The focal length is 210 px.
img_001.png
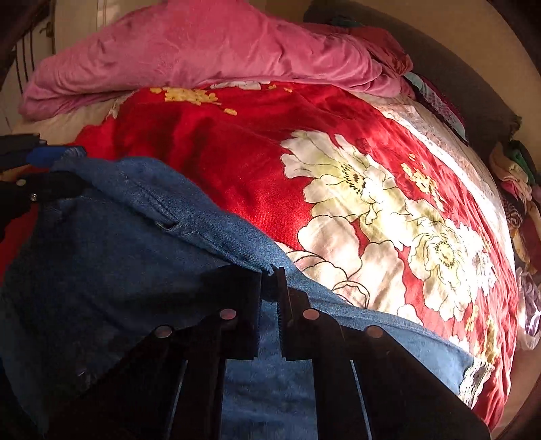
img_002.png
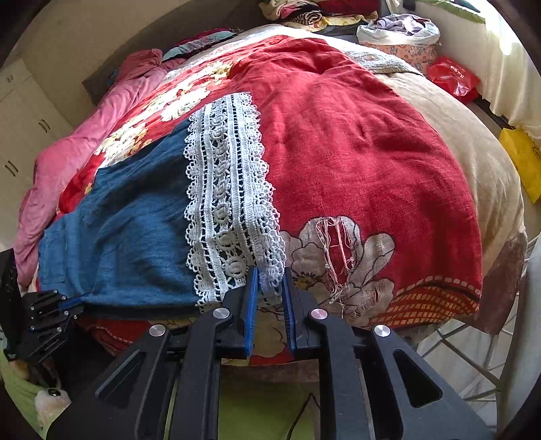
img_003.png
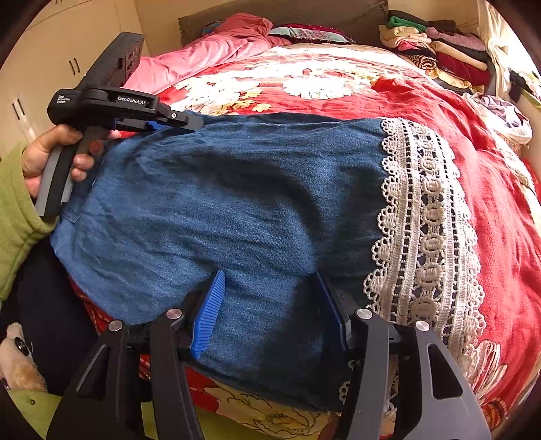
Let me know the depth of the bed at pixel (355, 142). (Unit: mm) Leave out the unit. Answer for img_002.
149
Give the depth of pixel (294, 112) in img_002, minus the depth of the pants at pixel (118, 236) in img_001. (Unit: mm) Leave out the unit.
83
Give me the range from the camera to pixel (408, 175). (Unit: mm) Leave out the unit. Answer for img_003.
106
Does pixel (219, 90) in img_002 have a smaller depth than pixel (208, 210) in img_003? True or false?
false
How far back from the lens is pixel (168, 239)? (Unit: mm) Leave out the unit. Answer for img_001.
112
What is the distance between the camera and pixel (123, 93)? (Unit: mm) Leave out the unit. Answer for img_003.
117
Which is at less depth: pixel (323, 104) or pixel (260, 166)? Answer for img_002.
pixel (260, 166)
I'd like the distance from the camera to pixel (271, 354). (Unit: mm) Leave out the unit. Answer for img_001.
105
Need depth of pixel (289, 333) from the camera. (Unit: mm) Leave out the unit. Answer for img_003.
93
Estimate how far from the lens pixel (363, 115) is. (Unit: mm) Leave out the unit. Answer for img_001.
344
